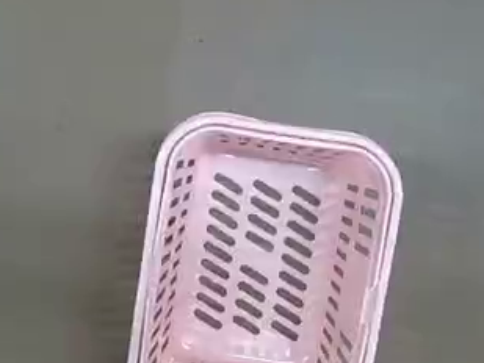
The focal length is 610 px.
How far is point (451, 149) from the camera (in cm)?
63.4
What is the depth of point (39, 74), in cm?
62.4
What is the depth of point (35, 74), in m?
0.624
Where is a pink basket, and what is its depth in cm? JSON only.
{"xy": [274, 216], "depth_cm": 63.7}
